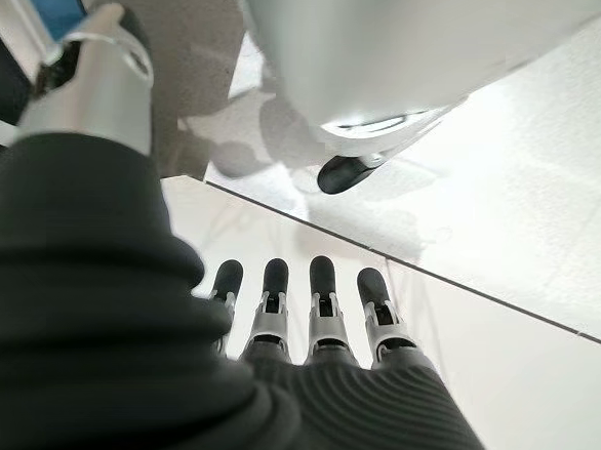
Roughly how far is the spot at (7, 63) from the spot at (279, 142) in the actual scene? 0.383 m
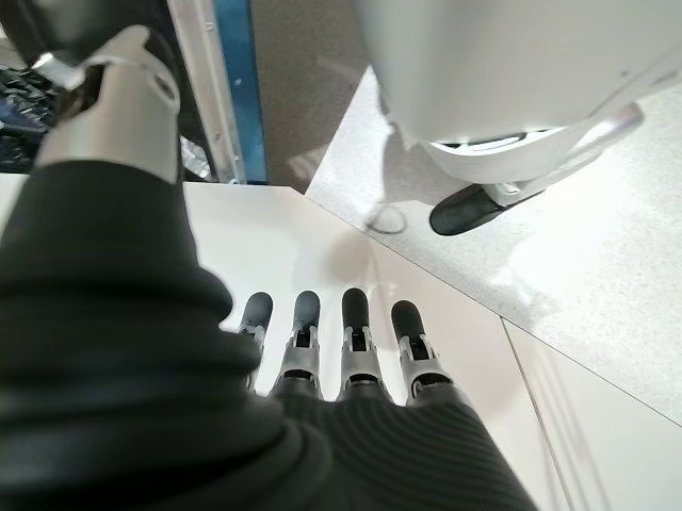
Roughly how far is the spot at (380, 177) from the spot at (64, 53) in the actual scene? 0.495 m
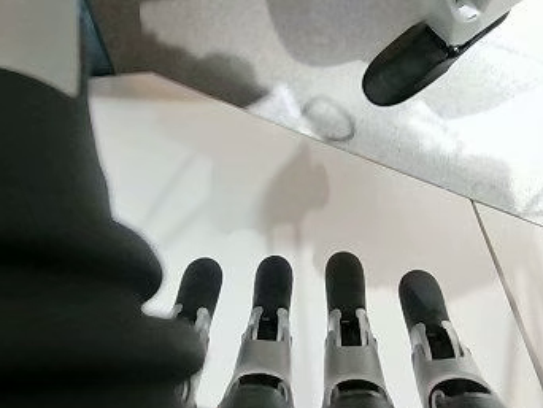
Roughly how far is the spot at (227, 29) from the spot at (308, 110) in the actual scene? 0.135 m
